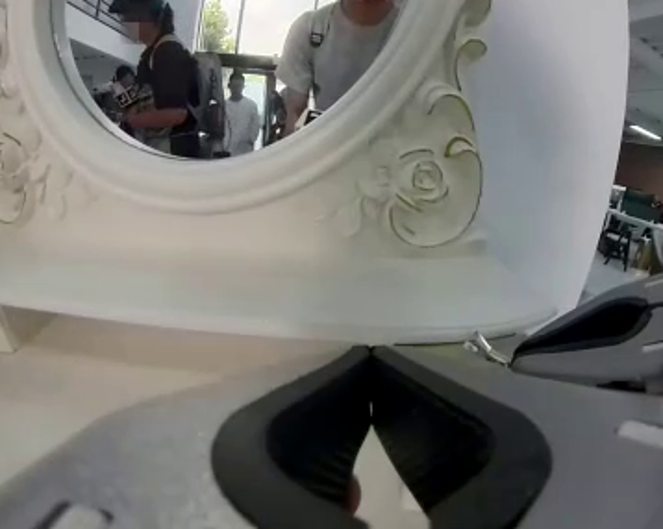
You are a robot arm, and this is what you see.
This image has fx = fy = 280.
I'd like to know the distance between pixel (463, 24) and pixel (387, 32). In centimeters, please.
8.5cm
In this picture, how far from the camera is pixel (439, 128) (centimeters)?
25.9cm
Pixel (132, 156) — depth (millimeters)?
248mm
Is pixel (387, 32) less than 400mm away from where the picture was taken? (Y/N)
Y
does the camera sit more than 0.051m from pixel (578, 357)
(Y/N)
Y
